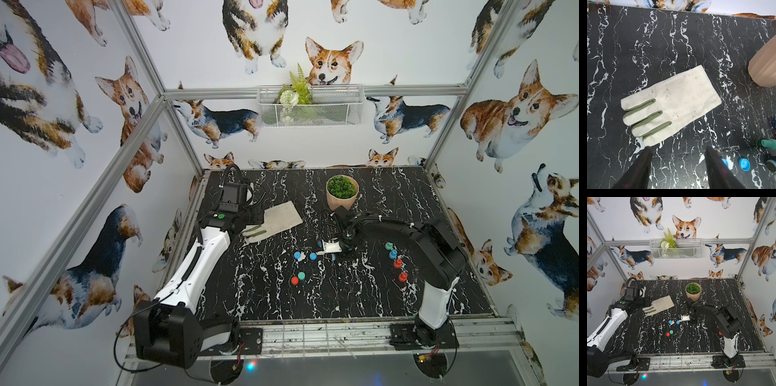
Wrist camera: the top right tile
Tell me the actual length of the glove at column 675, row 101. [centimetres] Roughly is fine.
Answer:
25
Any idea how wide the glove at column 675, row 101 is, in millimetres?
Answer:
134
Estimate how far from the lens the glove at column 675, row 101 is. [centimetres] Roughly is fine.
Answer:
29
